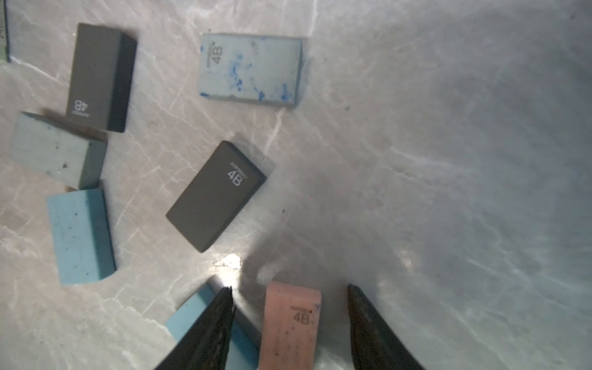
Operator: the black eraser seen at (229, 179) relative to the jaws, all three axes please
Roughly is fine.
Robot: 3 centimetres to the left, then 5 centimetres up, then 2 centimetres forward
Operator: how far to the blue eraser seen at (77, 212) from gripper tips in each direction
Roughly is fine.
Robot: 11 centimetres to the left, then 3 centimetres up, then 2 centimetres forward
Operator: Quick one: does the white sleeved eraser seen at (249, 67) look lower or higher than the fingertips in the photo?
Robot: higher
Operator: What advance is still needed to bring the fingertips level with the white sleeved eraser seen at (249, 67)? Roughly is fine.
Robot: 4 centimetres
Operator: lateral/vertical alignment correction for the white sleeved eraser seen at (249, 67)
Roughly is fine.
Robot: 2 centimetres to the left, then 9 centimetres up
